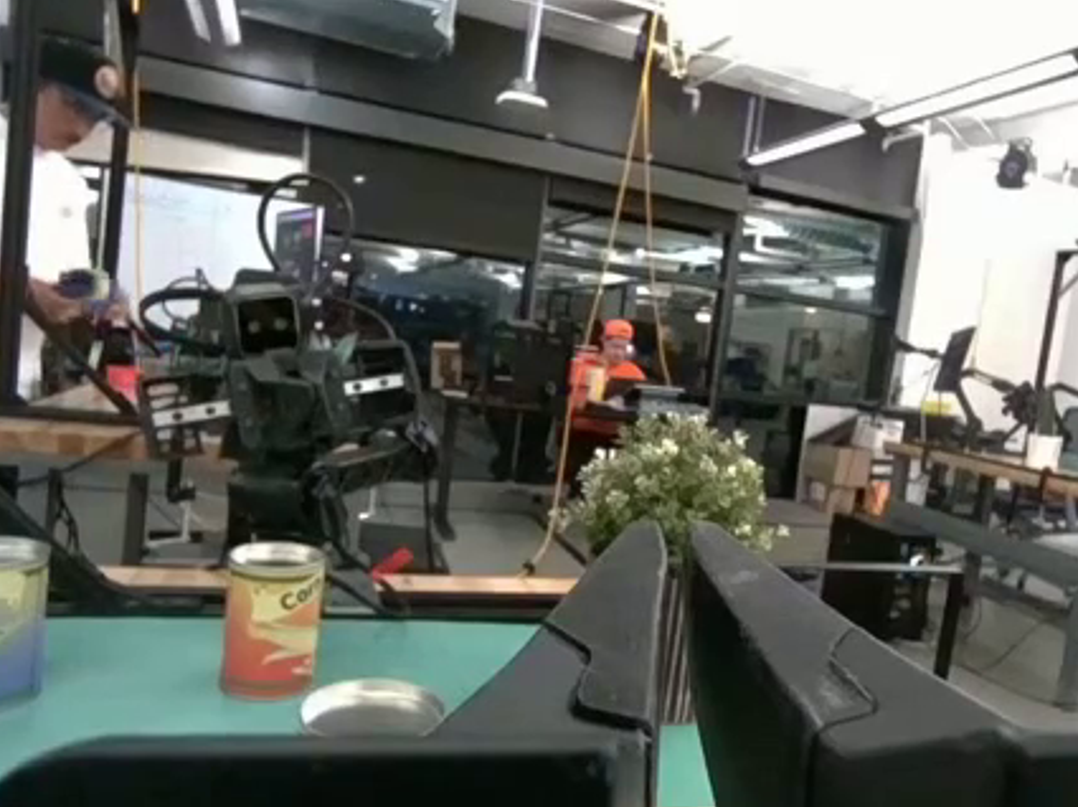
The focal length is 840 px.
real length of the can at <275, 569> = 89 mm
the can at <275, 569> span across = 51 mm
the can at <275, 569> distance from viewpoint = 482 mm
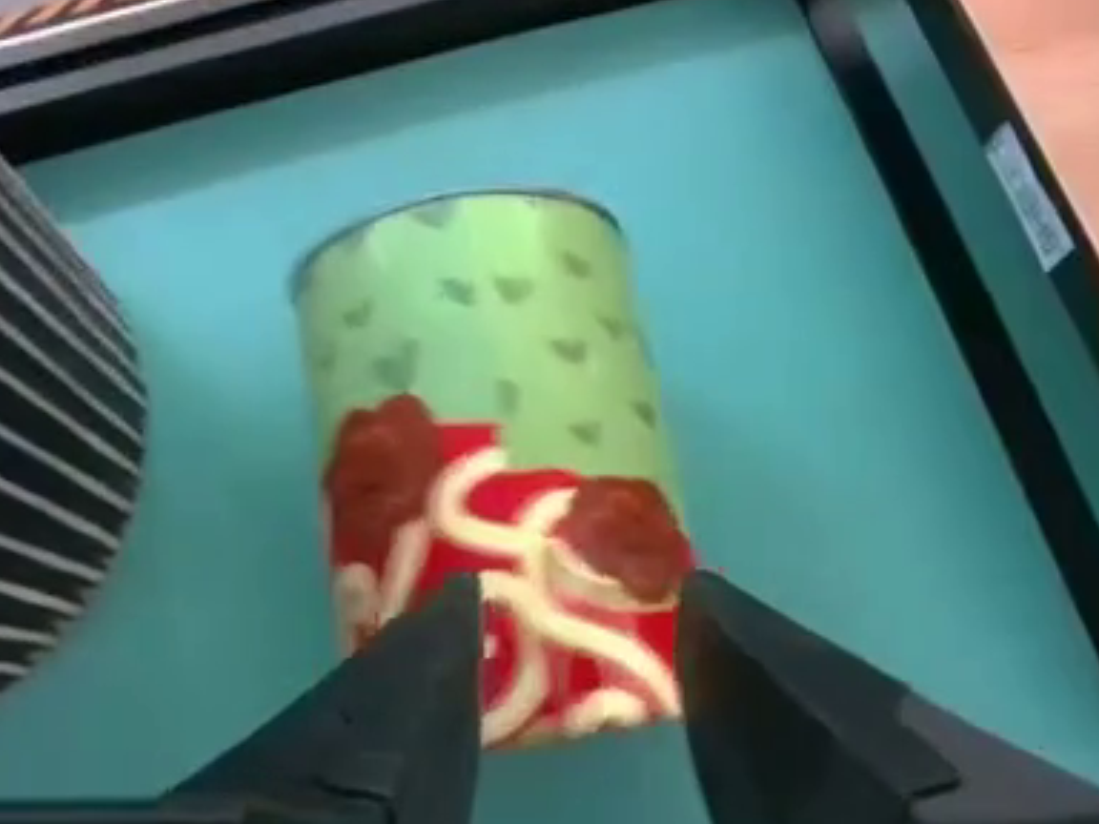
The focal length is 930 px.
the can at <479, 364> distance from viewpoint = 128 mm
